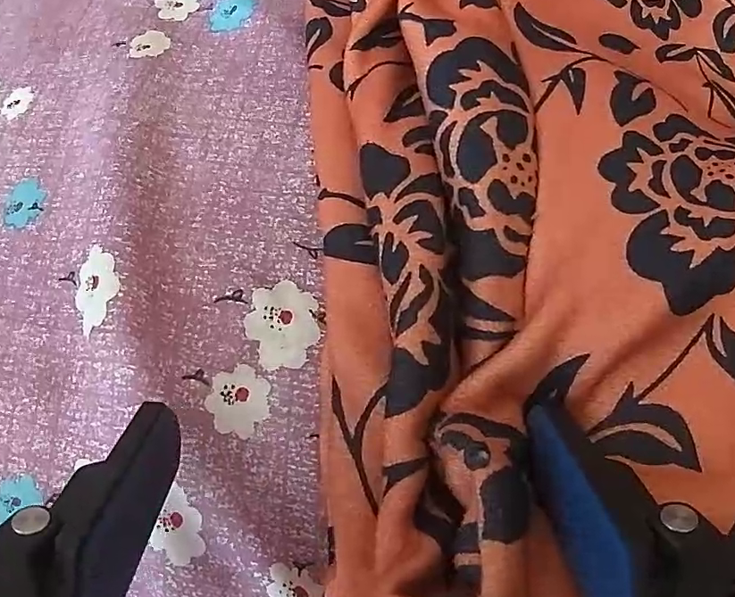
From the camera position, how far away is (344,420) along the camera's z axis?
12.9 cm

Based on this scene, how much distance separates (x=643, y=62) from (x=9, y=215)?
0.803 ft

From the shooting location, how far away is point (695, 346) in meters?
0.109

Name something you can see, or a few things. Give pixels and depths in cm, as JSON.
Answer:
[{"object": "purple flowered bedsheet", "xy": [36, 186], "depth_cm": 18.1}]

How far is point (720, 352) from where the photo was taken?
4.23 inches

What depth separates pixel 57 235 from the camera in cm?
17.0

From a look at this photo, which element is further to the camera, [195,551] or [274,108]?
[274,108]

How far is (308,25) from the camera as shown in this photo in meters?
0.186

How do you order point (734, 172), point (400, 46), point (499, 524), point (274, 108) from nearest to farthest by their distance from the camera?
1. point (499, 524)
2. point (734, 172)
3. point (400, 46)
4. point (274, 108)

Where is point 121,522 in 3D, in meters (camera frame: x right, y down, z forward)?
(-0.039, 0.037, 0.077)

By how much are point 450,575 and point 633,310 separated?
0.225 ft

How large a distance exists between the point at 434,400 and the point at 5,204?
0.176 m

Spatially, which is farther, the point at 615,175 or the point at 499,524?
the point at 615,175

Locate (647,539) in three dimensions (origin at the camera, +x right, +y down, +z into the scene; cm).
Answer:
(4.2, 3.7, 6.9)

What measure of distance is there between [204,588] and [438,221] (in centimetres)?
11.2

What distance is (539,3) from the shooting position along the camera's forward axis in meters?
0.164

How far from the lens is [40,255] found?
0.168 m

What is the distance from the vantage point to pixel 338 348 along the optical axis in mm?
136
